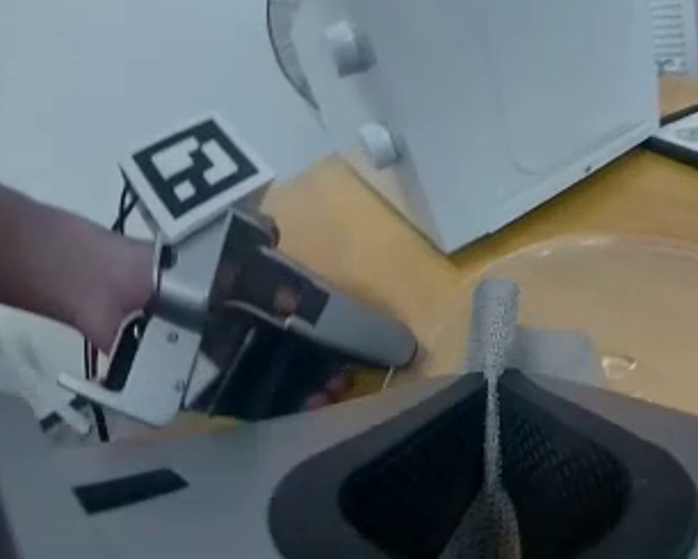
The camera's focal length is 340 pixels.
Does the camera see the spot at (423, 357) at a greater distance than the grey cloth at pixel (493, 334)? Yes
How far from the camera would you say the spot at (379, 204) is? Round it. Somewhere near 44 centimetres.
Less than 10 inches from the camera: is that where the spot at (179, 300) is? Yes
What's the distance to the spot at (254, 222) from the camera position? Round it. 18 centimetres, roughly.
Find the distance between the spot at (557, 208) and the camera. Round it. Depth: 27 centimetres.
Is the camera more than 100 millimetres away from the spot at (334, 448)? No
